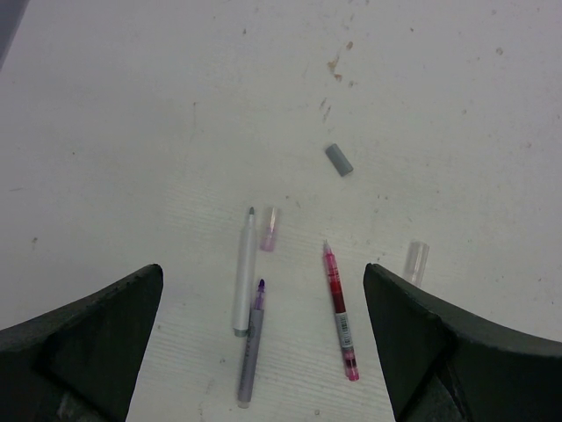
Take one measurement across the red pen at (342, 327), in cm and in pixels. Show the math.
True span: about 12.2 cm
Opposite edges: (326, 242), (353, 381)
Apparent span = sqrt((353 - 326)^2 + (381 - 242)^2) = 142 px
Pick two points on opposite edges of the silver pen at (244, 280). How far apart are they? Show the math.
True span: about 11.1 cm
Opposite edges: (239, 336), (251, 206)
Apparent span = sqrt((251 - 239)^2 + (336 - 206)^2) = 131 px
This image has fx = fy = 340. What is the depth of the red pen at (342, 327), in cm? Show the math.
Depth = focal length * true span / apparent span = 340 * 12.2 / 142 = 29.2 cm
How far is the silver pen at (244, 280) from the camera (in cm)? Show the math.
Depth = focal length * true span / apparent span = 340 * 11.1 / 131 = 28.8 cm
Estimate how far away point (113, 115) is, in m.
0.311
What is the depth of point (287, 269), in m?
0.306
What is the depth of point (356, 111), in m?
0.334
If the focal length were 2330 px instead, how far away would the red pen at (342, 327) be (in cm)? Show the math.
Depth = focal length * true span / apparent span = 2330 * 12.2 / 142 = 200.2 cm
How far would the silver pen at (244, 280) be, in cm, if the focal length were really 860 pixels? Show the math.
Depth = focal length * true span / apparent span = 860 * 11.1 / 131 = 72.9 cm
